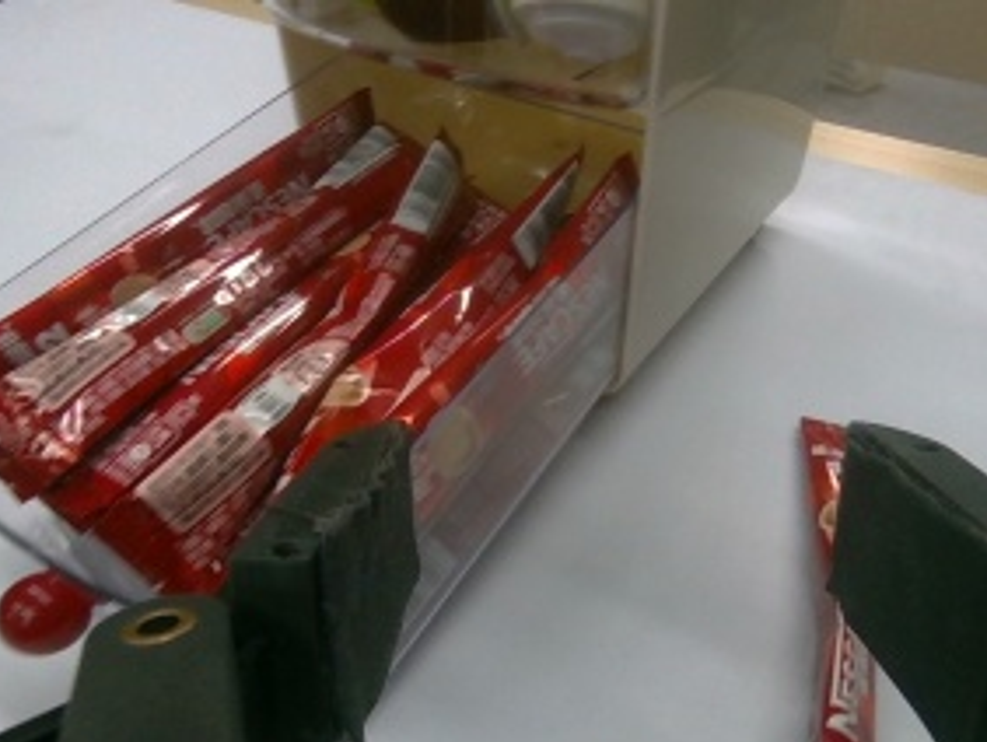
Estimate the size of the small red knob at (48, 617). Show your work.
True size ≈ 1.6 cm
Opposite edges: (14, 583), (71, 640)
Size in the image = √((71 - 14)² + (640 - 583)²) = 81 px
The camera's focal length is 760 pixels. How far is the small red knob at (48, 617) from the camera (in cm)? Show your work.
Depth = focal length · true size / size in the image = 760 · 1.6 / 81 = 15.0 cm
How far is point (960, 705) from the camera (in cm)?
7.5
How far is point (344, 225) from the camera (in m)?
0.22
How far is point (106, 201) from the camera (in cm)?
34.2
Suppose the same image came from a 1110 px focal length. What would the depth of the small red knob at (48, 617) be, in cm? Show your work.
Depth = focal length · true size / size in the image = 1110 · 1.6 / 81 = 21.9 cm
